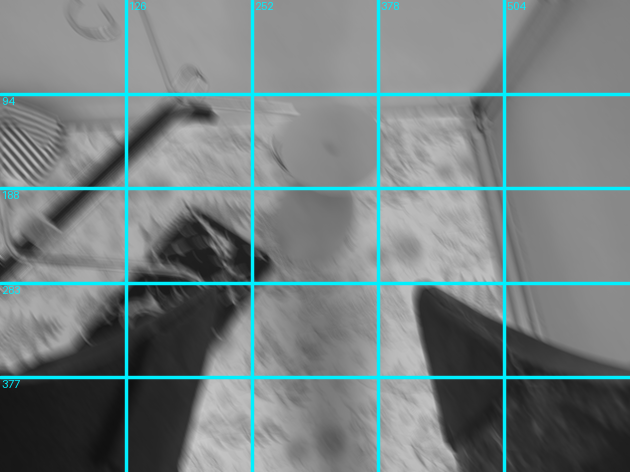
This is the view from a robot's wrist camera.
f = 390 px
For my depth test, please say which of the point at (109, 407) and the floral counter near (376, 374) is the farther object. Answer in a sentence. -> It would be the floral counter near (376, 374).
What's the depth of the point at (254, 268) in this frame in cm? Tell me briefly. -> 51.0 centimeters from the camera.
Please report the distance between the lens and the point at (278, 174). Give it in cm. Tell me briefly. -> Estimated at 58.0 centimeters.
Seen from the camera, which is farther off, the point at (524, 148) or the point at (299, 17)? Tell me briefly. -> The point at (524, 148), by depth.
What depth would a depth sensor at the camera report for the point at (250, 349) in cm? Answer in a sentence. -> I'd estimate 49.2 centimeters.
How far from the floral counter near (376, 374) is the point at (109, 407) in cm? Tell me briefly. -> Straight line: 45.1 centimeters.
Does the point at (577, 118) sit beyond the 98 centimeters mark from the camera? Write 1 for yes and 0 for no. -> 0
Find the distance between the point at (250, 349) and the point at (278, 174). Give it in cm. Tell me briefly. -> Estimated: 25.1 centimeters.
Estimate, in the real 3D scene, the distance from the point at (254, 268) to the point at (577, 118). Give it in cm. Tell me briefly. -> About 43.8 centimeters apart.
